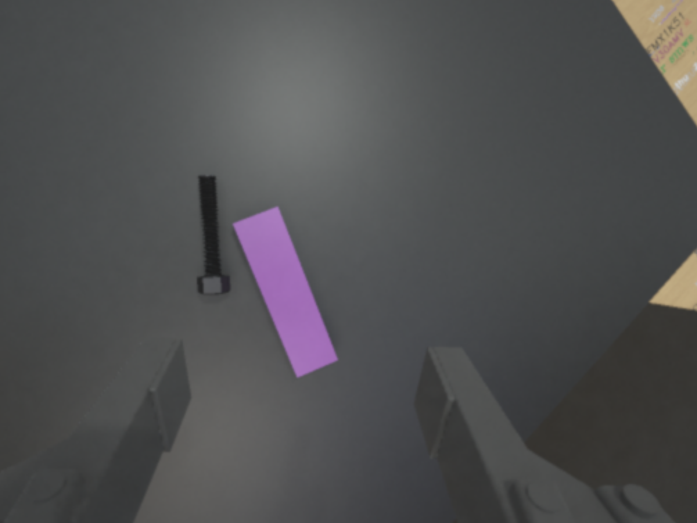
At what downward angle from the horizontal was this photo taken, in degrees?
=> 76 degrees.
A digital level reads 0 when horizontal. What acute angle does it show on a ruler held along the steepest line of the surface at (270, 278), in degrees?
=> 0 degrees.
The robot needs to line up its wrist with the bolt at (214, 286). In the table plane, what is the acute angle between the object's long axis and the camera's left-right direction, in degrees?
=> 89 degrees.
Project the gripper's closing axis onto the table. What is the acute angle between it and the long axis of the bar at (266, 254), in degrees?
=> 67 degrees.
